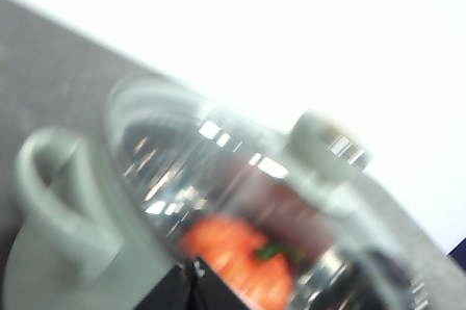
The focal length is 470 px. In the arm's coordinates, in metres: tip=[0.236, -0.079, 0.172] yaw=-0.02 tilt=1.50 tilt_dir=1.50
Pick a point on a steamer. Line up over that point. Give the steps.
Steamer: pixel (75, 270)
Spot straight below the gripper: below the picture
Gap right in the picture ≈ -0.017 m
Gap up in the picture ≈ 0.072 m
Picture right, in the arm's axes = (cos(yaw), sin(yaw)) = (cos(-0.02), sin(-0.02)) = (1.000, -0.020)
Picture up, in the arm's axes = (-sin(yaw), cos(yaw)) = (0.020, 1.000)
Move = gap right × picture right + gap up × picture up = -0.017 × (1.000, -0.020) + 0.072 × (0.020, 1.000) = (-0.016, 0.072) m
New position = tip + move = (0.236, -0.079) + (-0.016, 0.072) = (0.220, -0.007) m
Length of the move = √((-0.016)² + 0.072²) = 0.074 m
Lined up to begin with (within 0.02 m)? 0.074 ≥ 0.02, so no
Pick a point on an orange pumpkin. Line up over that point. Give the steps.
Orange pumpkin: pixel (240, 255)
Spot straight below the gripper: below the picture
Gap right in the picture ≈ 0.072 m
Gap up in the picture ≈ 0.132 m
Picture right, in the arm's axes = (cos(yaw), sin(yaw)) = (cos(-0.02), sin(-0.02)) = (1.000, -0.020)
Picture up, in the arm's axes = (-sin(yaw), cos(yaw)) = (0.020, 1.000)
Move = gap right × picture right + gap up × picture up = 0.072 × (1.000, -0.020) + 0.132 × (0.020, 1.000) = (0.075, 0.131) m
New position = tip + move = (0.236, -0.079) + (0.075, 0.131) = (0.311, 0.052) m
Length of the move = √(0.075² + 0.131²) = 0.151 m
Lined up to begin with (within 0.02 m)? 0.151 ≥ 0.02, so no
